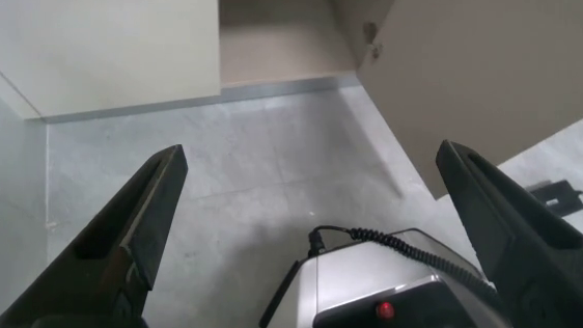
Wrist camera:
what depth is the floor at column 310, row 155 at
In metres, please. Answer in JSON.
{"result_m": 0.938}
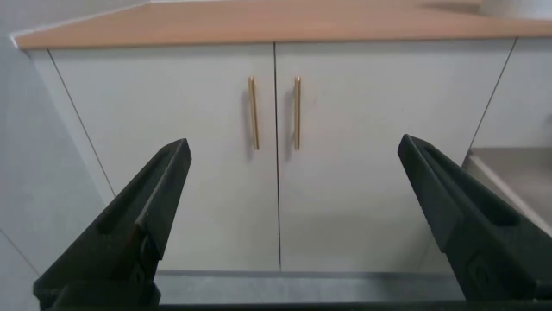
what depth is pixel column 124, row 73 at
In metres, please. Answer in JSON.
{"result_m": 0.484}
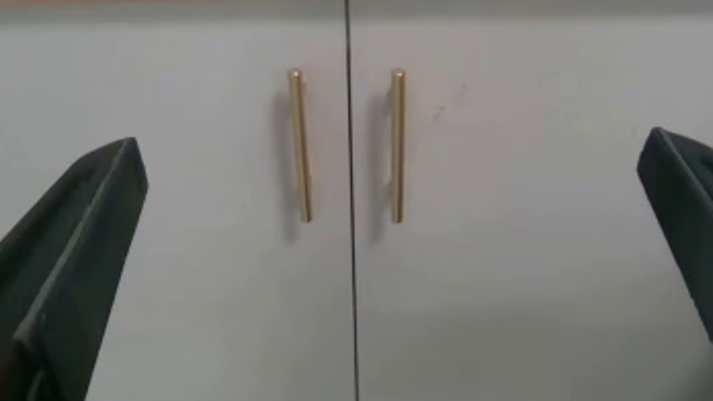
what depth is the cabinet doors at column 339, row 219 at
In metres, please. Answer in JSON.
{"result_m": 0.601}
